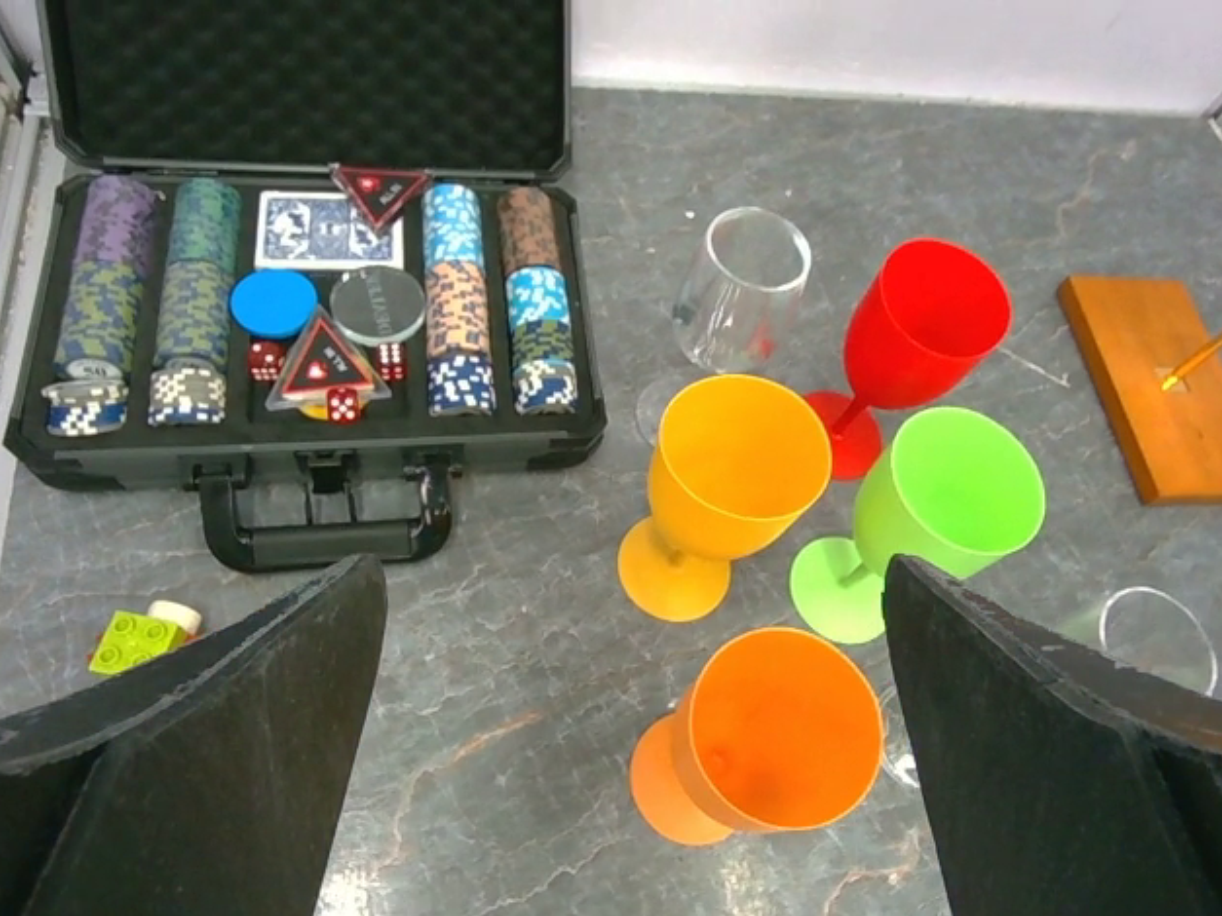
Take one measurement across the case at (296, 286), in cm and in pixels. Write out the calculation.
True size ≈ 32.6 cm
Edges: (41, 286), (581, 286)
Size in pixels = 581 - 41 = 540 px
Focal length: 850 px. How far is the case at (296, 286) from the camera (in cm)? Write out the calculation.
Depth = focal length * true size / size in pixels = 850 * 32.6 / 540 = 51.3 cm
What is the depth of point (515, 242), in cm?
56.4
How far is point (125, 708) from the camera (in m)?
0.08
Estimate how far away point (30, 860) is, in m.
0.06
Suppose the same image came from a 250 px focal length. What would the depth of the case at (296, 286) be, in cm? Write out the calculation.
Depth = focal length * true size / size in pixels = 250 * 32.6 / 540 = 15.1 cm
